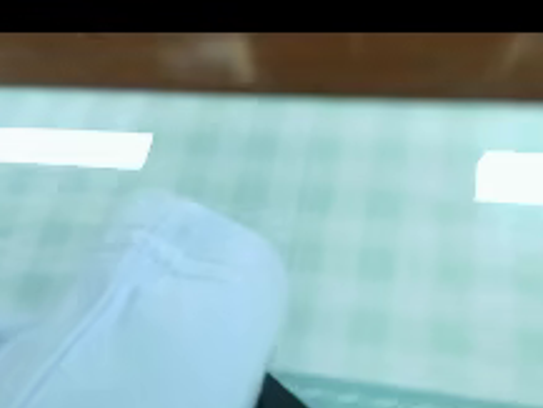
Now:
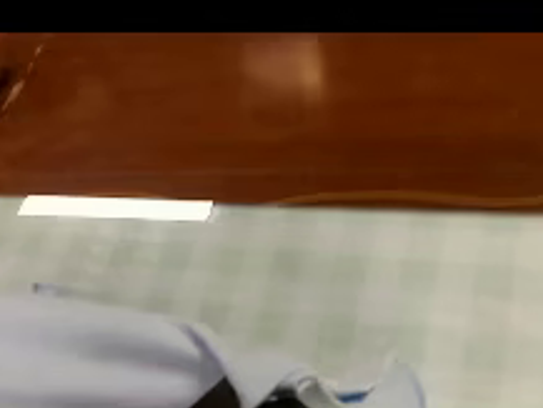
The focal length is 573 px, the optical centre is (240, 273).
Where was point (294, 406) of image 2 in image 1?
on the gripper
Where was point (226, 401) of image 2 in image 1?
on the gripper
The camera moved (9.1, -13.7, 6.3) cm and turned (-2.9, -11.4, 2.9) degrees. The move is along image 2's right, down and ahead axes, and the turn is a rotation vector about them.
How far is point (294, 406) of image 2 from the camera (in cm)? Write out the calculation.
In image 1: it moves with the camera, so can't triangulate
Depth by eye ~ 15.9 cm
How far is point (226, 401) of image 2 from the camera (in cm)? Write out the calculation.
In image 1: it moves with the camera, so can't triangulate
Depth by eye ~ 16.3 cm
